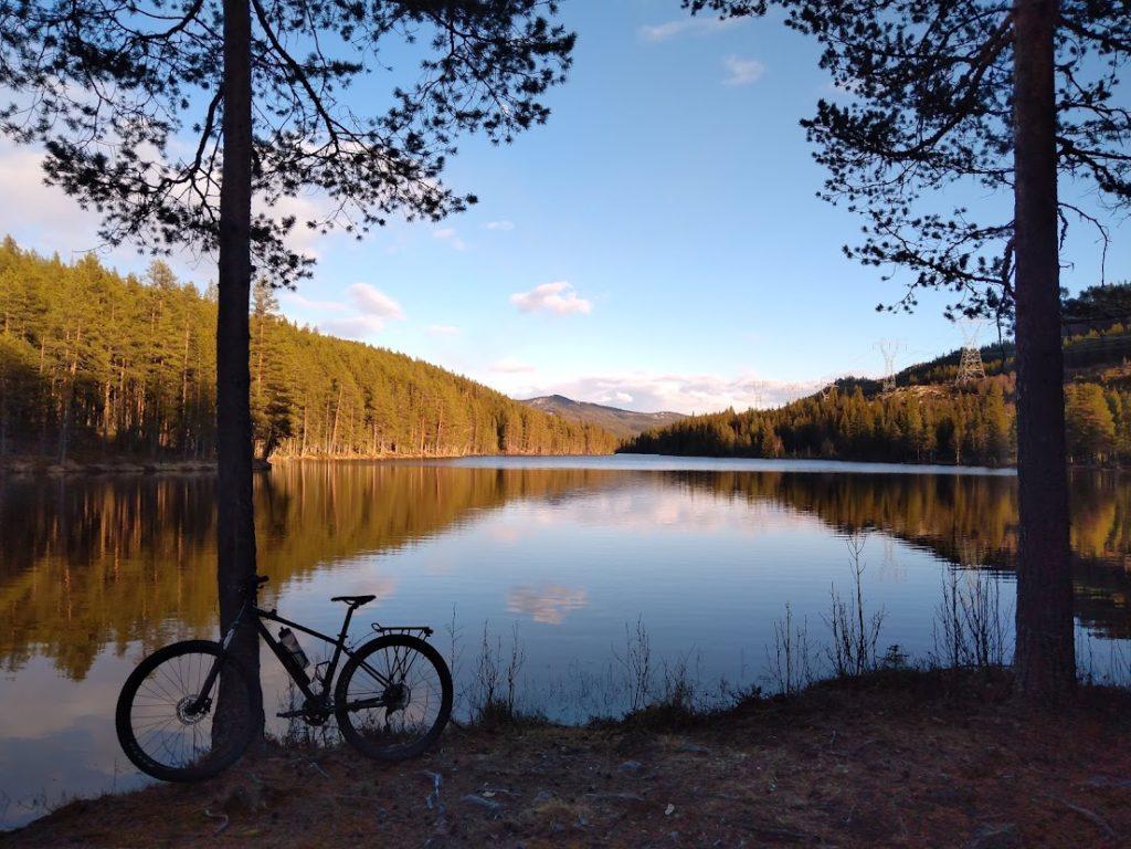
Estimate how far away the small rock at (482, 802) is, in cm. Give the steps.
Edges: (464, 796), (501, 809)
Real size ≈ 29.4 cm
Size in pixels = √((501 - 464)² + (809 - 796)²) = 39 px
Focal length ≈ 700 px
Distance from the camera = focal length × real size / size in pixels = 700 × 29.4 / 39 = 527.7 cm
